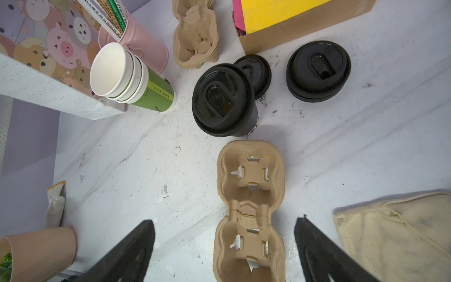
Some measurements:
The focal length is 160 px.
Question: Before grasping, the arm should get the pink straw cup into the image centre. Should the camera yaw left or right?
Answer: Left

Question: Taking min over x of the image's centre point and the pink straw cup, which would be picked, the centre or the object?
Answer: The object

